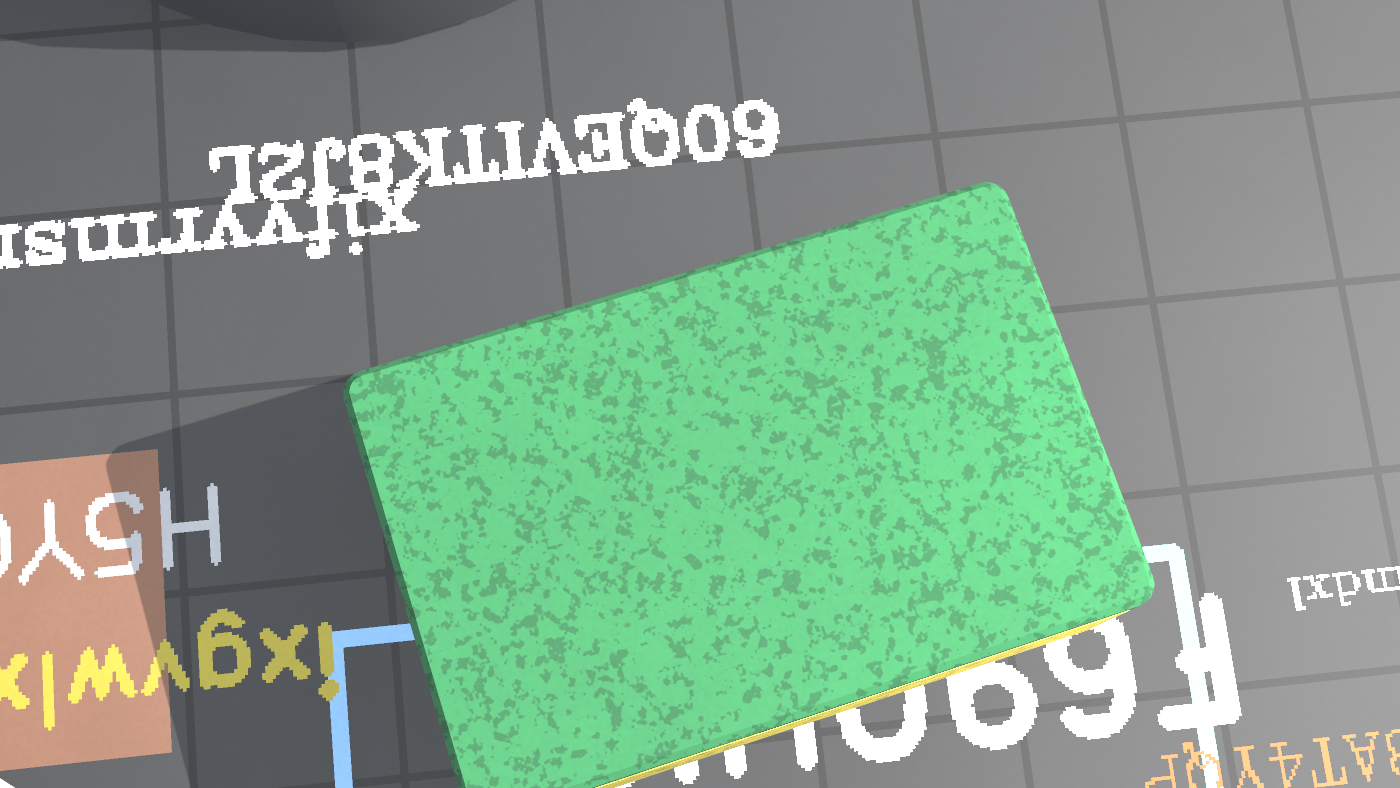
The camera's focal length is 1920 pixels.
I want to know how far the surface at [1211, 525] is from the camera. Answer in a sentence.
The z-distance from the camera to the surface at [1211, 525] is 11.8 in.
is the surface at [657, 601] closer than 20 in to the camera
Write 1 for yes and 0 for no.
1
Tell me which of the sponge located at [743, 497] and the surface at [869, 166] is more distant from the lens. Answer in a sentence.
Checking the sponge located at [743, 497] against the surface at [869, 166], the farther from the camera turns out to be the surface at [869, 166].
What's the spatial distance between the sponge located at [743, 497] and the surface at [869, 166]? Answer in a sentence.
distance from the sponge located at [743, 497] to the surface at [869, 166] is roughly 2.9 in
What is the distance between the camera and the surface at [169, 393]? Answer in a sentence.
The picture puts the surface at [169, 393] at a depth of 11.7 in.
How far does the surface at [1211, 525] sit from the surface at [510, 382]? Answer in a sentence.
distance from the surface at [510, 382] to the surface at [1211, 525] is roughly 4.5 in
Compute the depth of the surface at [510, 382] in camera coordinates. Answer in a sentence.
The surface at [510, 382] is at a depth of 10.5 in.
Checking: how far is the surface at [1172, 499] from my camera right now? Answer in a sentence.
The surface at [1172, 499] appears at a camera distance of 11.8 in.
